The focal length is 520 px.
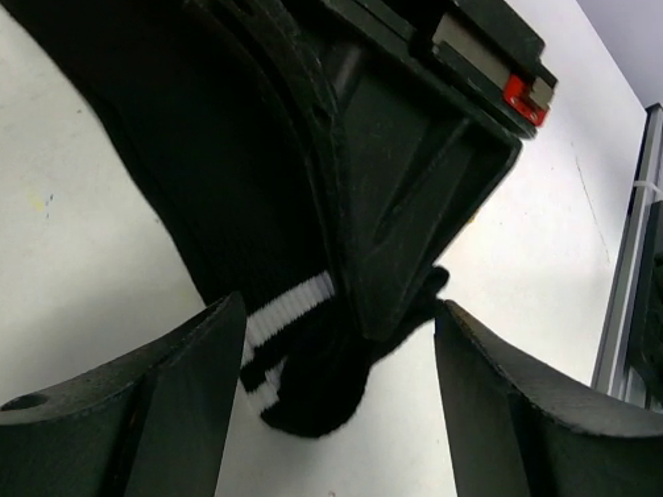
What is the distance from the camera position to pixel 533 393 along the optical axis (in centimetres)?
7.9

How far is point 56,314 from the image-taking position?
0.148 metres

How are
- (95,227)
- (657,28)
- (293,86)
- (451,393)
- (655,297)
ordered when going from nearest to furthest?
(451,393), (293,86), (95,227), (655,297), (657,28)

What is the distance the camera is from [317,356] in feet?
0.609

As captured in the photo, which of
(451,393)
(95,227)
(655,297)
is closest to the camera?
(451,393)

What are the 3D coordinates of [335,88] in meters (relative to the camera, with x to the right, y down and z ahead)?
(0.001, -0.042, 0.135)

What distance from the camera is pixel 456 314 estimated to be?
12.6 centimetres

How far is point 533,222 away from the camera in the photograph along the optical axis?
32.5 centimetres

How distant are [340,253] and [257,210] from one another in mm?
44

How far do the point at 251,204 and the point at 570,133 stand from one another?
31.9 centimetres

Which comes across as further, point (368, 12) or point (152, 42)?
point (152, 42)

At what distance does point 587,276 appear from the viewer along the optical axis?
0.347 m

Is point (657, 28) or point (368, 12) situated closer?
point (368, 12)

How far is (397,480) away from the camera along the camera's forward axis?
0.652 ft

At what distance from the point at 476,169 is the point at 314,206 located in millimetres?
54

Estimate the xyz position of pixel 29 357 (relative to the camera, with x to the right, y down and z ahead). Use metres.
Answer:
(-0.081, 0.029, 0.141)

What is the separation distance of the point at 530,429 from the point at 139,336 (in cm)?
12.6

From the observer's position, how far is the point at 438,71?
0.456ft

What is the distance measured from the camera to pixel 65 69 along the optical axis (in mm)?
171

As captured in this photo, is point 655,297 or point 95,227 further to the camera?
point 655,297

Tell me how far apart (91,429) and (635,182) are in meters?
0.527

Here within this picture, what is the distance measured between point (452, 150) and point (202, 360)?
98 millimetres

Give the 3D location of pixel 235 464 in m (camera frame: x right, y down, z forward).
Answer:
(-0.030, 0.068, 0.164)
